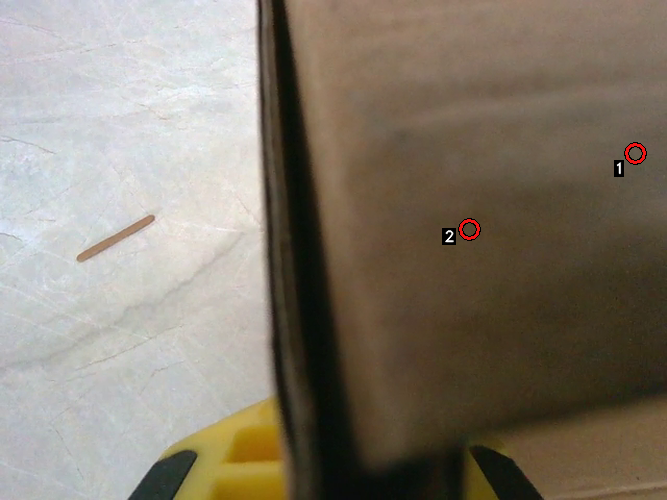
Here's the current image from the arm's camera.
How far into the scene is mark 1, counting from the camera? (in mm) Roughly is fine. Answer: Roughly 213 millimetres.
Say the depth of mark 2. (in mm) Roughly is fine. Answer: Roughly 192 millimetres.
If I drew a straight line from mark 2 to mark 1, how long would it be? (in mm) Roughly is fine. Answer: Roughly 106 millimetres.
